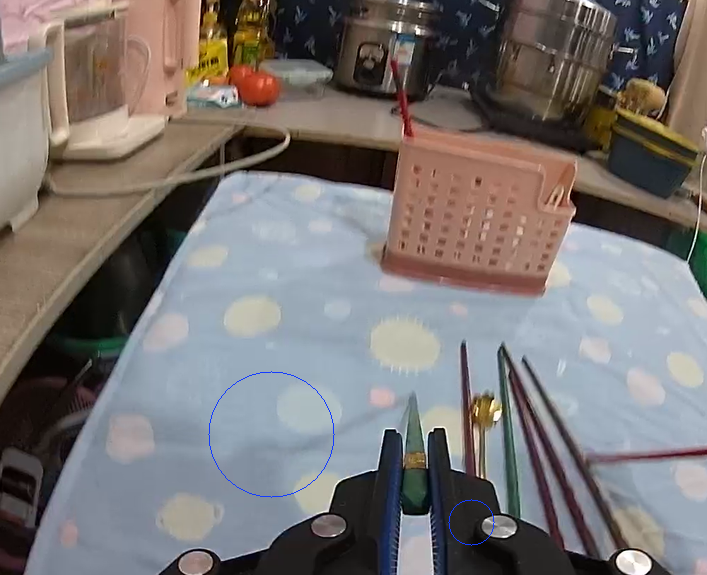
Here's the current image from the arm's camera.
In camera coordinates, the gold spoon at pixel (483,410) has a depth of 12 inches.
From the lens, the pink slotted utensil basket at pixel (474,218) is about 16 inches away.
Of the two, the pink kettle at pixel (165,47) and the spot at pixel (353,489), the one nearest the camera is the spot at pixel (353,489).
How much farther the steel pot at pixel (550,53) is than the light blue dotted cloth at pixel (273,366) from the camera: 17 inches.
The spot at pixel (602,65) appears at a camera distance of 31 inches.
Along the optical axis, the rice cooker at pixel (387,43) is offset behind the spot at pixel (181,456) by 24 inches.
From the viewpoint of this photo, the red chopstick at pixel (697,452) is 11 inches away.
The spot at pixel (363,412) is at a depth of 12 inches.
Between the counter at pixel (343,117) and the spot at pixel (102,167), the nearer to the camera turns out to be the spot at pixel (102,167).
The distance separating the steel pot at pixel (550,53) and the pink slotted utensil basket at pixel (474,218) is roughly 25 inches.
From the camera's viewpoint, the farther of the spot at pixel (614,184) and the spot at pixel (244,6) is the spot at pixel (244,6).
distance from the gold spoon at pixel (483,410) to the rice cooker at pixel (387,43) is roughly 34 inches
